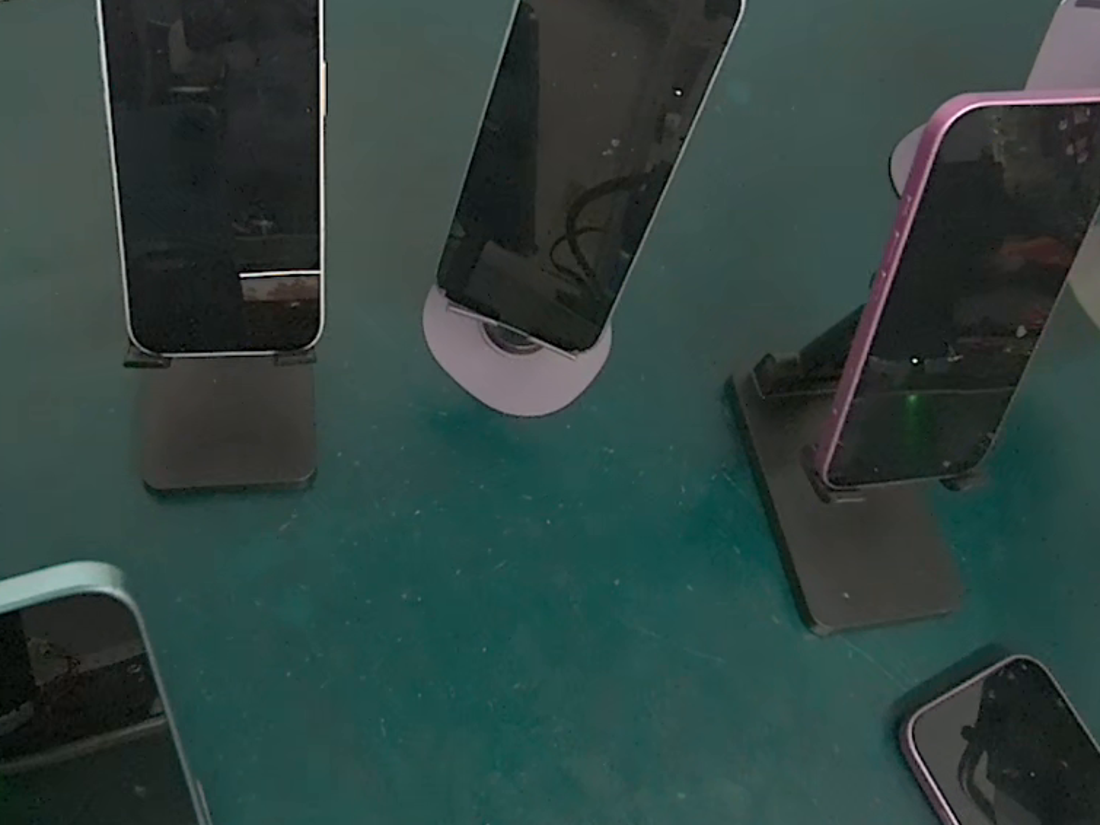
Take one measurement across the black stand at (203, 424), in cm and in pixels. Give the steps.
True span ≈ 7.1 cm
Edge pixels: (139, 426), (314, 421)
Apparent span = √((314 − 139)² + (426 − 421)²) = 175 px
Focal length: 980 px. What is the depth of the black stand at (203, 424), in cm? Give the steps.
Distance from the camera = focal length × true span / apparent span = 980 × 7.1 / 175 = 39.8 cm
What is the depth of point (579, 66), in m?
0.336
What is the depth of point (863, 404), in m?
0.355
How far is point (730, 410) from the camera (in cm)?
44.6
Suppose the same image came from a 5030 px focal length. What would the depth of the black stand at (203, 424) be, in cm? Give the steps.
Distance from the camera = focal length × true span / apparent span = 5030 × 7.1 / 175 = 204.1 cm
